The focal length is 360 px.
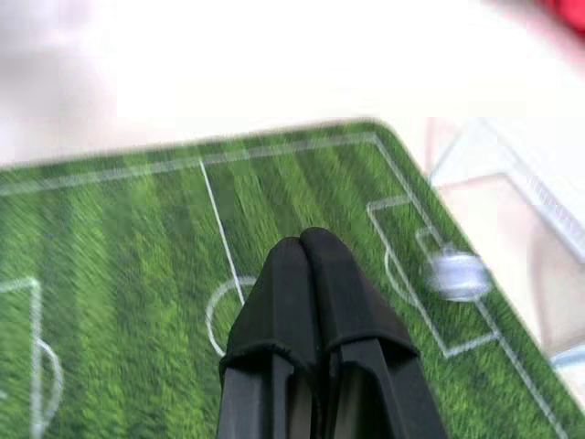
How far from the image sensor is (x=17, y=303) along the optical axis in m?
0.14

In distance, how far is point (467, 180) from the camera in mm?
214

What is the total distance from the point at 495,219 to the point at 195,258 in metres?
0.16

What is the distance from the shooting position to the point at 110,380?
12.7 cm

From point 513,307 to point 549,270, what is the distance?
1.47 inches

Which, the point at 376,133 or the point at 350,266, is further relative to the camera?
the point at 376,133

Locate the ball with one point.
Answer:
(456, 273)

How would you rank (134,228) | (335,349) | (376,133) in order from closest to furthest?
(335,349)
(134,228)
(376,133)

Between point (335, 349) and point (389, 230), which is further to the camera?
point (389, 230)

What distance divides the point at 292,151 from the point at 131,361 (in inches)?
5.17

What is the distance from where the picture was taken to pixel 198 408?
0.13 metres

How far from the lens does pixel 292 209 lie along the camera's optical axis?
0.598 feet

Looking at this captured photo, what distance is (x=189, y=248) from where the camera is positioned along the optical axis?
0.529ft

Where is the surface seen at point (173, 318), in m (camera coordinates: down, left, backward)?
(0.040, 0.045, -0.142)

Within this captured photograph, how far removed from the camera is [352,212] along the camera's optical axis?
18.6 cm

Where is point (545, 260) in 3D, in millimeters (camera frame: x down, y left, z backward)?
(22, -137, -190)

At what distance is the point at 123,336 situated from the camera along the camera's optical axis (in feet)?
0.45

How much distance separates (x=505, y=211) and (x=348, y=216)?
3.72 inches
